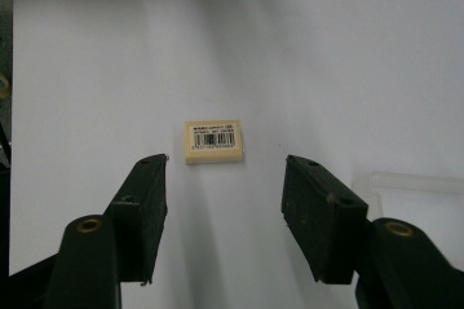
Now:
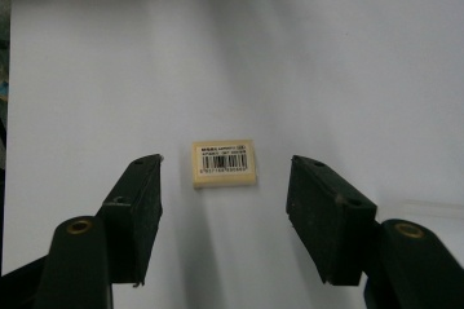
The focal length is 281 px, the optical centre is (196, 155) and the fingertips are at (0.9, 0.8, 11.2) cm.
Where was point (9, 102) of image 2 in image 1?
[13, 97]
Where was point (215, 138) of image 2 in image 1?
[205, 118]
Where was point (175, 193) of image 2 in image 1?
[169, 169]
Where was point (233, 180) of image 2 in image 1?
[222, 156]
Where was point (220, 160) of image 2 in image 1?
[210, 137]
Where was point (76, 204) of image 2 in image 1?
[77, 196]
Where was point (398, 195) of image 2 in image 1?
[369, 169]
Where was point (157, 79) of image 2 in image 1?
[152, 68]
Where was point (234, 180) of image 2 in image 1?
[223, 155]
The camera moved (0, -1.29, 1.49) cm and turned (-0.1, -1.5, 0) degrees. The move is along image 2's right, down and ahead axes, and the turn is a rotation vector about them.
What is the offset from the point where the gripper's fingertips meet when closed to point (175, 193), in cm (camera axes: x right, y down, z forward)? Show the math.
Same point in image 1: (169, 169)
Lens distortion: small
Without the rotation = (169, 169) rotated by (0.1, 1.5, 0) degrees = (176, 168)
Shift in y = 168 - 193 = -25 px
Pixels from centre = 168 - 155 = 13 px
Depth = (focal length * move down - pixels from centre * move ahead) / shift = (281 * (-1.29) - 13 * 1.49) / (-25) = (-362.49 - 19.37) / (-25) = -381.86 / (-25) = 15.3 cm
Right of the camera = (x - centre x) * depth / focal length = (175 - 196) * 15.3 / 281 = -1.1 cm
Down from the camera = (y - centre y) * depth / focal length = (193 - 155) * 15.3 / 281 = 2.1 cm
From the fingertips = (right, down, depth) - fingertips = (-1.1, 2.1, 15.3) - (0.9, 0.8, 11.2) = (-2.0, 1.3, 4.1) cm
Would closing now pinch that exact spot? no
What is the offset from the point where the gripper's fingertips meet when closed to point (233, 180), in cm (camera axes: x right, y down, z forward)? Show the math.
Same point in image 1: (222, 156)
Lens distortion: small
Without the rotation = (222, 156) rotated by (0.1, 1.5, 0) degrees = (229, 156)
Shift in y = 156 - 180 = -24 px
Pixels from centre = 156 - 155 = 1 px
Depth = (focal length * move down - pixels from centre * move ahead) / shift = (281 * (-1.29) - 1 * 1.49) / (-24) = (-362.49 - 1.49) / (-24) = -363.98 / (-24) = 15.2 cm
Right of the camera = (x - centre x) * depth / focal length = (233 - 196) * 15.2 / 281 = 2.0 cm
Down from the camera = (y - centre y) * depth / focal length = (180 - 155) * 15.2 / 281 = 1.4 cm
From the fingertips = (right, down, depth) - fingertips = (2.0, 1.4, 15.2) - (0.9, 0.8, 11.2) = (1.1, 0.6, 4.0) cm
Would closing now pinch that exact spot? no
